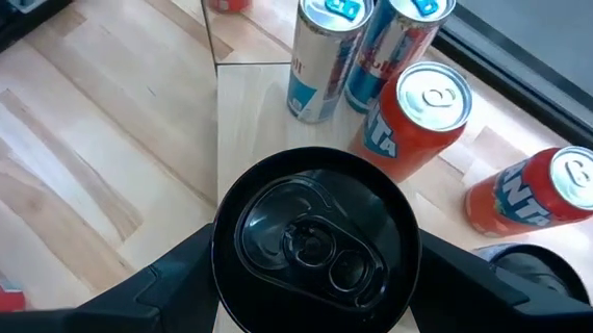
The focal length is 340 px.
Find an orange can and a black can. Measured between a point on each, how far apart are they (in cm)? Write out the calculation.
Orange can: pixel (417, 116), depth: about 22.7 cm
Black can: pixel (317, 246), depth: about 8.9 cm
Difference in the image plane: about 10.1 cm
Depth difference = 22.7 - 8.9 = 13.8 cm
Total distance = sqrt(difference in the image plane^2 + depth difference^2) = sqrt(10.1^2 + 13.8^2) = 17.1 cm
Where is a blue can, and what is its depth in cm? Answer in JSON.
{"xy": [406, 20], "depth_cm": 23.9}
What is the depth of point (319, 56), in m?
0.255
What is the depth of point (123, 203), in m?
0.363
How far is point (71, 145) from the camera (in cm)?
37.9
